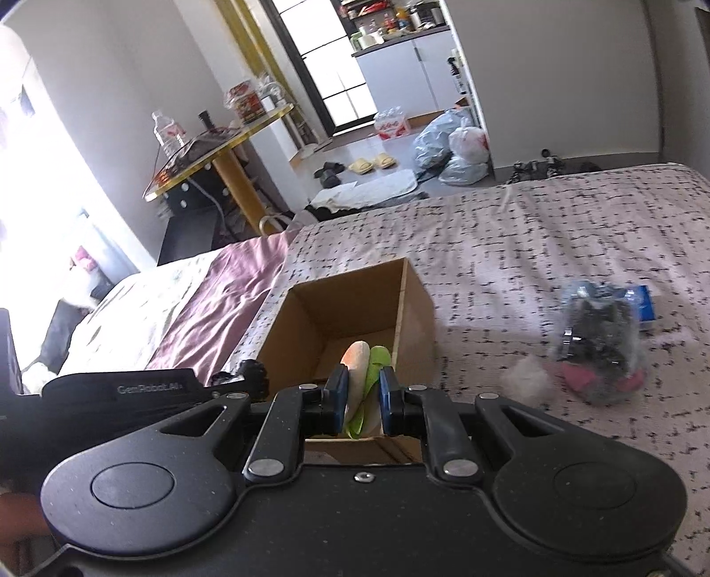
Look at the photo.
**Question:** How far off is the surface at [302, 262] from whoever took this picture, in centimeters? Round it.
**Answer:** 61 cm or so.

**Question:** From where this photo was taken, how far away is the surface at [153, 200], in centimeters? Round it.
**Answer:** Somewhere near 140 cm.

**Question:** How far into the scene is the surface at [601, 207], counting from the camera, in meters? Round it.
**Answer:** About 0.39 m from the camera.

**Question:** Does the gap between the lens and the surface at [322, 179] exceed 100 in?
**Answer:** No.

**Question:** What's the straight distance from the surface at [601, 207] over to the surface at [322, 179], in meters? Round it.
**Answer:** Roughly 1.96 m in a straight line.

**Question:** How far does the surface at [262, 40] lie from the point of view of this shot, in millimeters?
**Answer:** Depth: 2384 mm.

